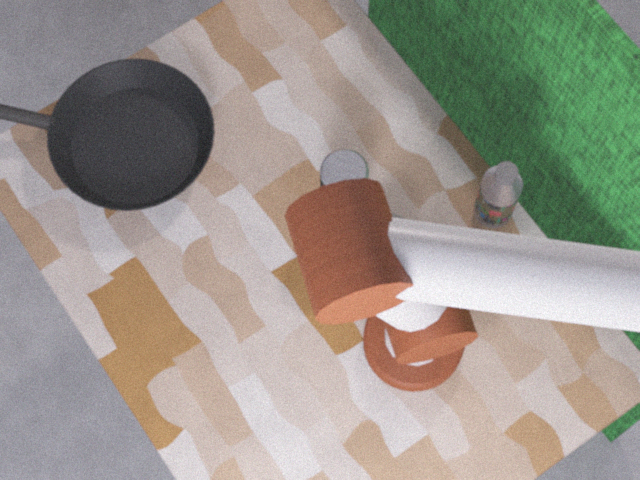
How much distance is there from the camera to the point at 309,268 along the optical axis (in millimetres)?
1193

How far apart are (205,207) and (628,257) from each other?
706 millimetres

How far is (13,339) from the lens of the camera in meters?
2.507

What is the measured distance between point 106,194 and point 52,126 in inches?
4.89

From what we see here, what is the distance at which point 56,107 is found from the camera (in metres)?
1.739

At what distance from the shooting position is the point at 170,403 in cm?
163.7

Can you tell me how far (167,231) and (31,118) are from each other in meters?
0.254

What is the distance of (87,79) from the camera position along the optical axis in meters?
1.762

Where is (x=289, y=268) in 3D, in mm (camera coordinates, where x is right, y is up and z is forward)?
(-43, -40, 1702)

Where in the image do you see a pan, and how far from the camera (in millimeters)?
[126,134], 1769 millimeters

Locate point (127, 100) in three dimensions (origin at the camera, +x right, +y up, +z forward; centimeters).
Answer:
(-28.5, 20.7, 178.8)

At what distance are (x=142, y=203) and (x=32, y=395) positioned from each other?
889mm

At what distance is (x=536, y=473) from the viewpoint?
63.15 inches

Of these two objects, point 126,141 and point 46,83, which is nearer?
point 126,141

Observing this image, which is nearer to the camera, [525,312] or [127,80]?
[525,312]

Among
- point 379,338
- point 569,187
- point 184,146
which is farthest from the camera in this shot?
point 569,187

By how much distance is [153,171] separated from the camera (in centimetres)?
174.9

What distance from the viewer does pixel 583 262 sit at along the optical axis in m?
1.202
